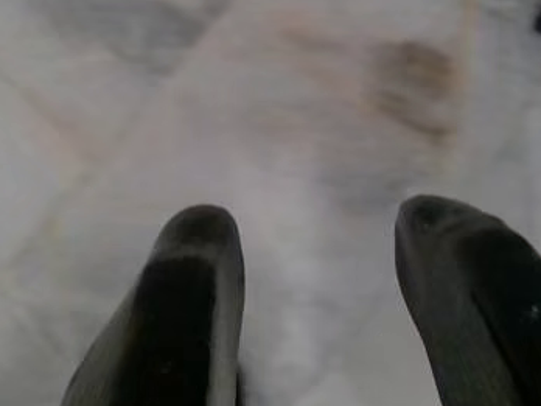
(1) Depth estimate for the spot at pixel (300, 332), please. Measure in cm. Roughly is fine. Tell me briefly.
Solution: It's roughly 64 centimetres from the lens.
(2) Is the spot at pixel (279, 259) less than 30 centimetres away from where the picture was taken?
Solution: Nope.
(3) Less than 30 centimetres from the camera: is that where the spot at pixel (271, 232) is?
Solution: Nope.
(4) Please tell me the depth of the spot at pixel (229, 173) as seen from the camera. Measure in cm. Roughly is fine. Tell me briefly.
Solution: About 65 centimetres from the camera.
